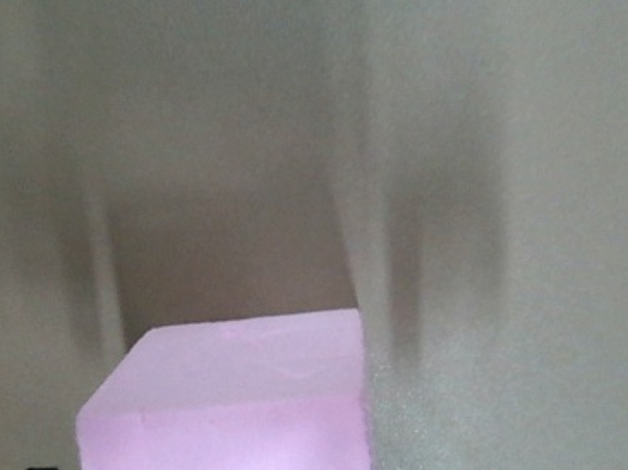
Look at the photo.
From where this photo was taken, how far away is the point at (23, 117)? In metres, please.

0.187 metres from the camera.

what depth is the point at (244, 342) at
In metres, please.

0.169 metres or so.

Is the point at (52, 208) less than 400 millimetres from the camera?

Yes

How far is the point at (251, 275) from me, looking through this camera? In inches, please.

Roughly 7.6 inches.

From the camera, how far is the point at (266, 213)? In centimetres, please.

Looks like 19.0 centimetres.

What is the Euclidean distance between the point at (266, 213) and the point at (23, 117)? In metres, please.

Close to 0.074 metres.

